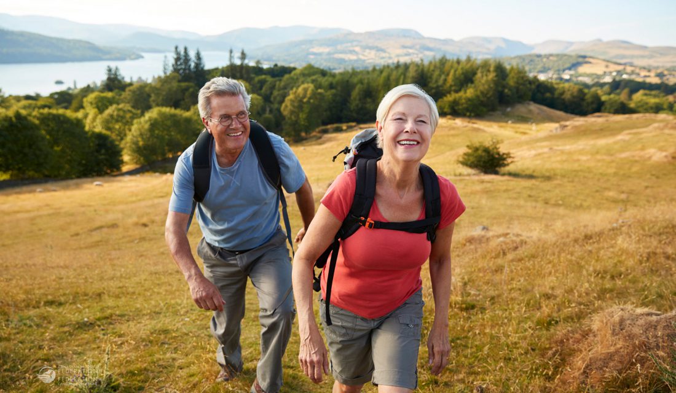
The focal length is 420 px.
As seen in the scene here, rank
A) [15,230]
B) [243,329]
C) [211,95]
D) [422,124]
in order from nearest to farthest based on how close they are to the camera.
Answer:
[422,124], [211,95], [243,329], [15,230]

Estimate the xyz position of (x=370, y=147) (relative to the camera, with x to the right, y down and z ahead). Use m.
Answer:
(0.25, -0.38, 3.20)

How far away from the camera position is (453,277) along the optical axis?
7484 millimetres

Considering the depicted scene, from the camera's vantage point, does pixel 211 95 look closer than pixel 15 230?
Yes

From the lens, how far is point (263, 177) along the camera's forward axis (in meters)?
4.27

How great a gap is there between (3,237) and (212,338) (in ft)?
73.1

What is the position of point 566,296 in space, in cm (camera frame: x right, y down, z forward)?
(315, 139, 582)

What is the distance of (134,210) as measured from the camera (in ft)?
86.6

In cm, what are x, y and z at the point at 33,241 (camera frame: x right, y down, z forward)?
(-1501, 223, 2080)

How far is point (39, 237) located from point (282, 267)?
74.1ft

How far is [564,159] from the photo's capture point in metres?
35.4

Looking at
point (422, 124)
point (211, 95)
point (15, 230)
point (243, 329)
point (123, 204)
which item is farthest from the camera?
point (123, 204)

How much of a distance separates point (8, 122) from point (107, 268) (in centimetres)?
4789

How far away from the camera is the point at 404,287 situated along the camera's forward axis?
9.86 feet

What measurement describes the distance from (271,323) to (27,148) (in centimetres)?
5683

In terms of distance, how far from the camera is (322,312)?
3154 mm

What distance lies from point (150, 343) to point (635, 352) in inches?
220

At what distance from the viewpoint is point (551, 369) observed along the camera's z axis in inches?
166

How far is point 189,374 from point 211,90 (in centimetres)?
317

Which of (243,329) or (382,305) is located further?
(243,329)

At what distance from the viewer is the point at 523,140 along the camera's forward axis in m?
50.7

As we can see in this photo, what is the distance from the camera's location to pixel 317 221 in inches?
108
